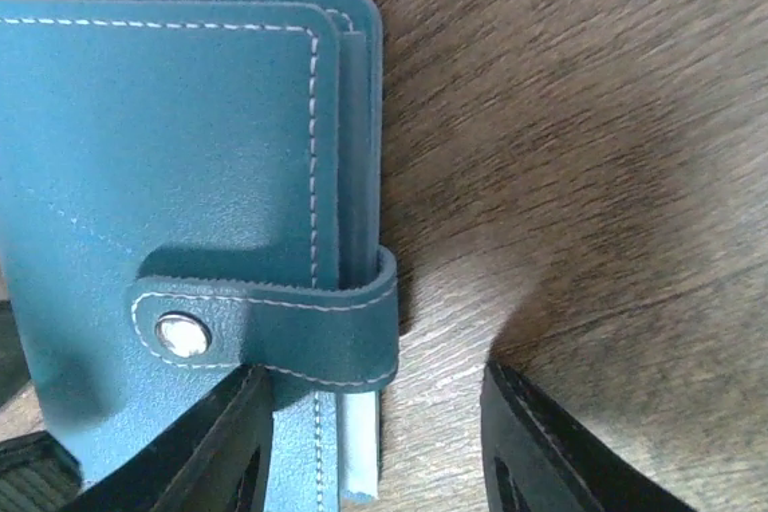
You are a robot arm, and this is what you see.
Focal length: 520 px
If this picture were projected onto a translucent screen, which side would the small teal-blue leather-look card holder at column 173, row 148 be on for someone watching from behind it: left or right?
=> right
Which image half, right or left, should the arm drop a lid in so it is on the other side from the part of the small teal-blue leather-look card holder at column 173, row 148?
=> right
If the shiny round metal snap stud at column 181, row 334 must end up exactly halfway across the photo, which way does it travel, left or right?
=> right
